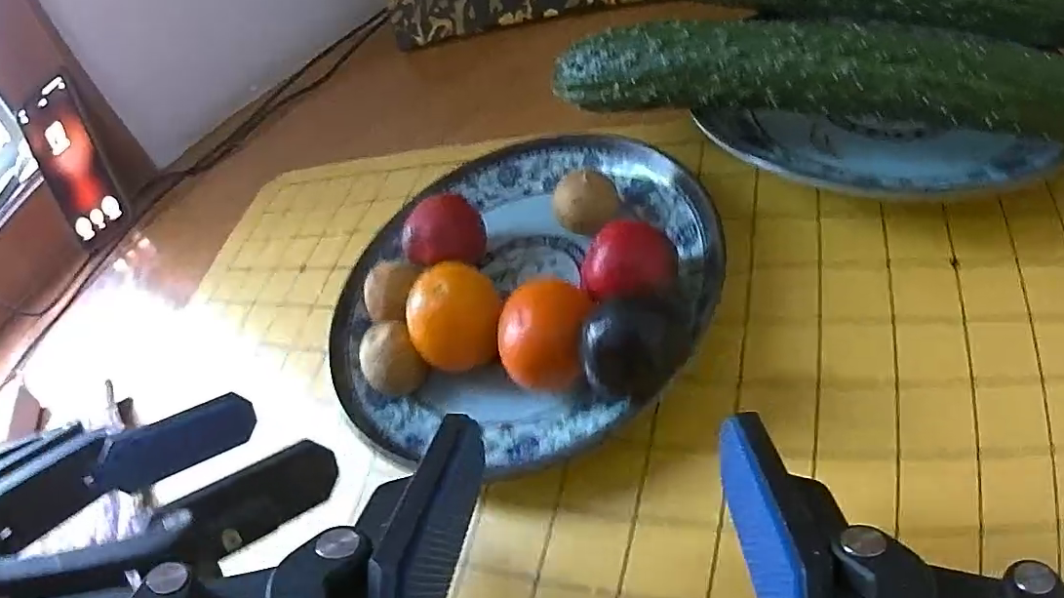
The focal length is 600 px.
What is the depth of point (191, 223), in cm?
36.3
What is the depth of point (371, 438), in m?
0.177
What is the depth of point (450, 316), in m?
0.177
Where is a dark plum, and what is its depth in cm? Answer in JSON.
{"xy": [626, 345], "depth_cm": 15.0}
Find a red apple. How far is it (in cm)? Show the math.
Location: (629, 258)
Opposite edges: (581, 264), (675, 251)
Apparent size = √((675 - 581)² + (264 - 251)²) = 95 px
Real size ≈ 2.8 cm
Distance = focal length × real size / apparent size = 600 × 2.8 / 95 = 17.7 cm
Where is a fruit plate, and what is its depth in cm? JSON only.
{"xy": [707, 228], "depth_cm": 19.5}
